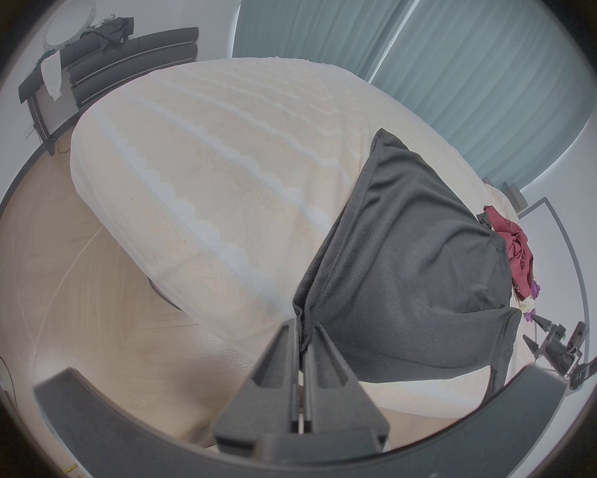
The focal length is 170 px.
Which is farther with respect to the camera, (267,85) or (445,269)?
(267,85)

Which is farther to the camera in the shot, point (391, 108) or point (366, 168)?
point (391, 108)

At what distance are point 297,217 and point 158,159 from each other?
0.489 ft

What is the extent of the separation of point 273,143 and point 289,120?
0.248ft

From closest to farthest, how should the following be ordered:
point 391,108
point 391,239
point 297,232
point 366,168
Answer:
point 297,232, point 391,239, point 366,168, point 391,108

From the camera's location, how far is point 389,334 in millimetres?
120

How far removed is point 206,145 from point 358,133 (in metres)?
0.258

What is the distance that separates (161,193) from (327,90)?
46.8cm

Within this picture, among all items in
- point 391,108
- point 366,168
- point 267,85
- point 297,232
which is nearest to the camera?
point 297,232

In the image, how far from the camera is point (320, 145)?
20.3 centimetres

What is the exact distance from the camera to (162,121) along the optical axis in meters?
0.143

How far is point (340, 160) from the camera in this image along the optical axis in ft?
0.647

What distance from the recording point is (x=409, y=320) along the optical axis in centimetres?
12.9

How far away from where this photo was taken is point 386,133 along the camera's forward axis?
0.287 m

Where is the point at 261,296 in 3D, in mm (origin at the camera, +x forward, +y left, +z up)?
(107, 25, -39)

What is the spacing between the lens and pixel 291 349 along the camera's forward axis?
0.211ft

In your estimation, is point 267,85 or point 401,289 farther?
point 267,85

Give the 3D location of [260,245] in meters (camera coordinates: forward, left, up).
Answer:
(0.121, 0.028, -0.005)

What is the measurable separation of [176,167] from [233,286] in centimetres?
12.2

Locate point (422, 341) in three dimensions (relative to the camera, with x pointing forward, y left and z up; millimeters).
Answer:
(124, -122, -102)

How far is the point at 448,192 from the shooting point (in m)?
0.252

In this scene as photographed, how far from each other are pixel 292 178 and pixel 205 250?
10.5 cm

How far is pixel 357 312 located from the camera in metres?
0.122
